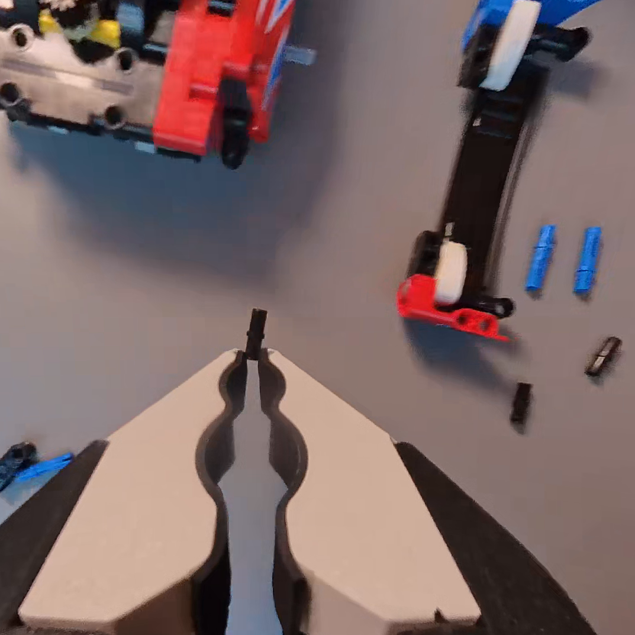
How far away from the viewer does the bench @ (116, 292) sit? A rough figure will do. roughly 19 centimeters
How far away from the viewer does the black pin @ (257, 330) sit? A rough figure will do. roughly 15 centimeters
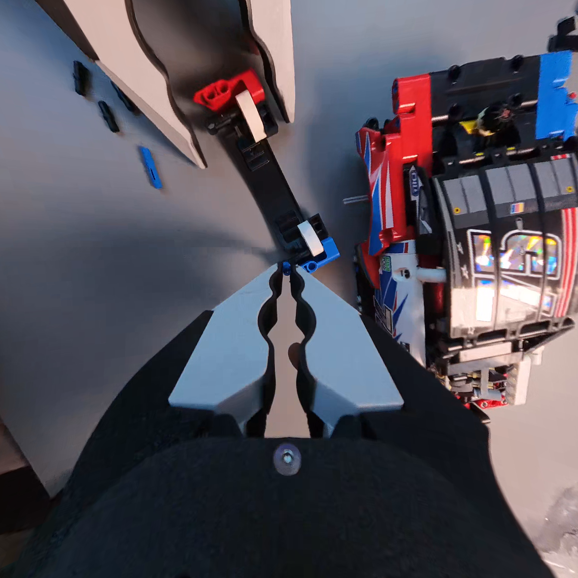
How far away from the viewer does the car @ (469, 225) sit? A rough figure will do. roughly 12 centimeters
How far away from the viewer does the blue plate @ (151, 167) sit? A rough figure will do. roughly 16 centimeters
